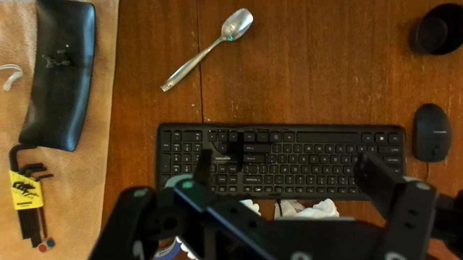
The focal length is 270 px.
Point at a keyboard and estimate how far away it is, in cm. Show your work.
Location: (279, 161)
Opposite edges: (155, 160), (405, 163)
Apparent size = √((405 - 155)² + (163 - 160)²) = 250 px
Real size ≈ 45.2 cm
Depth = focal length · real size / apparent size = 270 · 45.2 / 250 = 48.8 cm
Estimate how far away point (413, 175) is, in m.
0.494
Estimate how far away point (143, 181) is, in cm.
50.6
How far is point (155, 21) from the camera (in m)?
0.482
